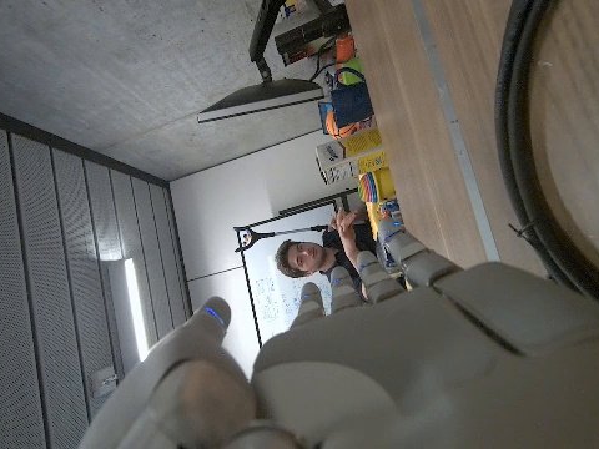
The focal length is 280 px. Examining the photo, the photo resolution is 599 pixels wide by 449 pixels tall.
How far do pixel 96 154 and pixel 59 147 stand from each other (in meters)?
0.270

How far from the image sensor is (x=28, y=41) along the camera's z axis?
1.017m

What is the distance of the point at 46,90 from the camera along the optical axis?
1244 mm

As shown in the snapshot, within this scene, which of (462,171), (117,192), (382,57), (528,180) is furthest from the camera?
(117,192)

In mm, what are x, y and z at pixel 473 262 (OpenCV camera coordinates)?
(164, 34, 269)

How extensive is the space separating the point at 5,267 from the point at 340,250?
1.583 m

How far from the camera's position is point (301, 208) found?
2.105m

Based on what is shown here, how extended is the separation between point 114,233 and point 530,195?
215.1cm

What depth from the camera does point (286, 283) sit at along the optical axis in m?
2.072

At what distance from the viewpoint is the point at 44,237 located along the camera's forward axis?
135.3 centimetres

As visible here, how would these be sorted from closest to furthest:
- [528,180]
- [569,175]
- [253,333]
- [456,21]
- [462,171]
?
1. [569,175]
2. [528,180]
3. [456,21]
4. [462,171]
5. [253,333]

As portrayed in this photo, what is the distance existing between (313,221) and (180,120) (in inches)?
42.76

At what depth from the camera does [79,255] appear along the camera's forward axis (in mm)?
1517

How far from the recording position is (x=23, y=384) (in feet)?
3.619

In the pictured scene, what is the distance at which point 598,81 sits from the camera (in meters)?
0.124

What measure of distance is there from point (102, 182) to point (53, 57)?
86.9 cm

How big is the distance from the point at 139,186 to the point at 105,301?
91.8 cm

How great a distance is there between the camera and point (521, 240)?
194 millimetres

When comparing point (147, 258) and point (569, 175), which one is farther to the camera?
point (147, 258)

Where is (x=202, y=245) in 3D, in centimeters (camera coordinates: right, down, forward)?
(-89.3, 17.8, 248.3)

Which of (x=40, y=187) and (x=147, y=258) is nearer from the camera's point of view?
(x=40, y=187)

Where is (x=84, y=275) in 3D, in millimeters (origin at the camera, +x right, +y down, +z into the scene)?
(-1240, 269, 1514)
